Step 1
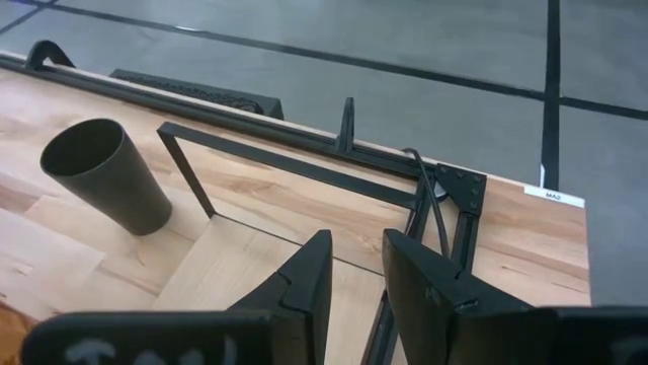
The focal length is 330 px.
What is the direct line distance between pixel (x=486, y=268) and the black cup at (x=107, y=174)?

39.8 centimeters

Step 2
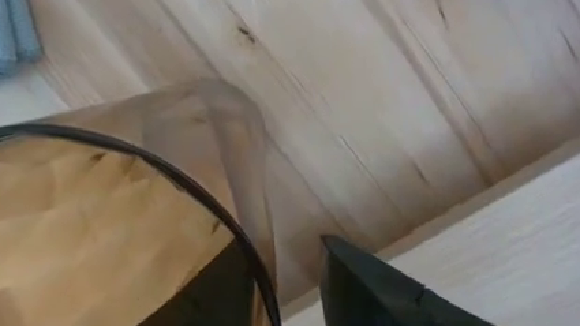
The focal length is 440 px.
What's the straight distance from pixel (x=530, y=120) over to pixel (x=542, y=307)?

9.1 centimeters

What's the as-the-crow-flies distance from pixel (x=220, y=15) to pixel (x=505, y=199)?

15.7 centimeters

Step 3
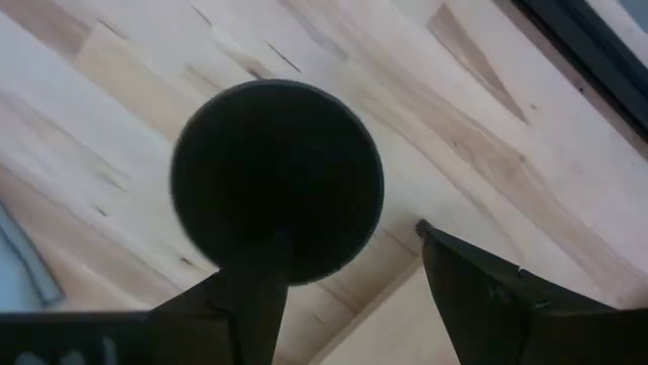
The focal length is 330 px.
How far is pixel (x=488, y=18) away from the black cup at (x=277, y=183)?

19.9 centimeters

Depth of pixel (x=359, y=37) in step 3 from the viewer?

22.6 centimeters

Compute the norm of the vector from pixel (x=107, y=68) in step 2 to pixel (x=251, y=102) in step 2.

8.0 centimeters

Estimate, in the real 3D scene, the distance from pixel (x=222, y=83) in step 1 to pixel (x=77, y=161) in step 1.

175.4 centimeters

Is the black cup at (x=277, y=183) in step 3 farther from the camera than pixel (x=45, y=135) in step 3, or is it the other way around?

Pixel (x=45, y=135) in step 3

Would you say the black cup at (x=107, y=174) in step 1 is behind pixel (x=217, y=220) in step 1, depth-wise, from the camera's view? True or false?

False

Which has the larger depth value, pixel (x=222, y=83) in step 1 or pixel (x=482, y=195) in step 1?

Pixel (x=222, y=83) in step 1

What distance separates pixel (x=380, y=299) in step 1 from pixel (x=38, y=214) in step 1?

45.2 centimeters

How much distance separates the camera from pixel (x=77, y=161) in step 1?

34.7 centimeters

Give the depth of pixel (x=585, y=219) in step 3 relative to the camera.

25.5 centimeters

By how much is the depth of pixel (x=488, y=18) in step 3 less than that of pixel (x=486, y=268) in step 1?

13.3 centimeters

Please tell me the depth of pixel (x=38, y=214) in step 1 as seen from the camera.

42.8 centimeters

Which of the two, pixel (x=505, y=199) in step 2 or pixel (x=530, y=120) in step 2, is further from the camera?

Pixel (x=530, y=120) in step 2

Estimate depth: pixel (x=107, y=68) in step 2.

22.9 centimeters

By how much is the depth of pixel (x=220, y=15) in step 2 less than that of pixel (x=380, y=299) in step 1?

8.1 centimeters

